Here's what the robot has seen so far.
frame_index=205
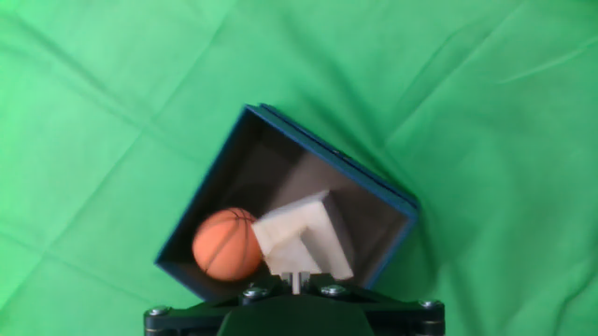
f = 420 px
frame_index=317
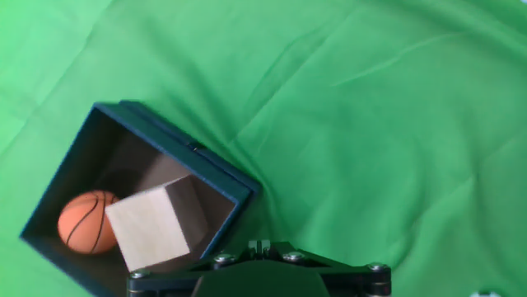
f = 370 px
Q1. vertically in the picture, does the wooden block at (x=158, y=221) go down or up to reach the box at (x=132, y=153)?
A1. up

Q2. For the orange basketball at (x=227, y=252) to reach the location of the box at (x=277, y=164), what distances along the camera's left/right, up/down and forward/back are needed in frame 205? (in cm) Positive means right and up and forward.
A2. (3.6, 6.8, 4.8)

